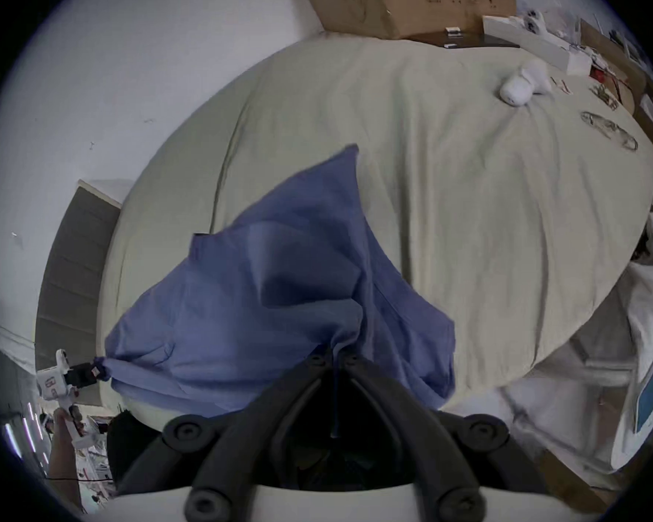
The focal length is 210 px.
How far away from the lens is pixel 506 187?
12.1cm

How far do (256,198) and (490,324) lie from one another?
246 mm

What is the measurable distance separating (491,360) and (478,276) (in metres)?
0.057

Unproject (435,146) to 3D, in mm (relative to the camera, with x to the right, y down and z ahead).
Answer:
(99, -104, 156)

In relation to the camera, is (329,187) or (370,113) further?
(370,113)

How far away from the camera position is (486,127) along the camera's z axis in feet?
0.466

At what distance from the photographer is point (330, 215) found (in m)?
0.161

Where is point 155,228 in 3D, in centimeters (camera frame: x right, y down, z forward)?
(-36.3, -6.8, 34.8)

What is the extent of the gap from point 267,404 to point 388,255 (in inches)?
4.75

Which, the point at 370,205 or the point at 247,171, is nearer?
the point at 370,205

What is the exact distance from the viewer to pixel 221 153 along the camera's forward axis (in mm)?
314

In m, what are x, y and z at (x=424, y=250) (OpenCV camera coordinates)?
(0.067, -0.007, 0.133)

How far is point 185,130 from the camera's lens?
59.4cm

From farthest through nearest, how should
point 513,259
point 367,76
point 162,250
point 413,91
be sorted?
1. point 162,250
2. point 367,76
3. point 413,91
4. point 513,259

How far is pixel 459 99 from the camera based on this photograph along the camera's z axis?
0.165 meters

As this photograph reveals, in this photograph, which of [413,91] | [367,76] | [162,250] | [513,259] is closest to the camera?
[513,259]

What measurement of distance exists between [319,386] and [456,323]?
0.094 m

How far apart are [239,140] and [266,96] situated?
0.509ft

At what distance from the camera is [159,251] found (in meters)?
0.301

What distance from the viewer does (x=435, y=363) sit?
11.4 centimetres

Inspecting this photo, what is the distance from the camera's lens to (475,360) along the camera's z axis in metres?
0.102

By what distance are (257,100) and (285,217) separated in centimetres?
38.2
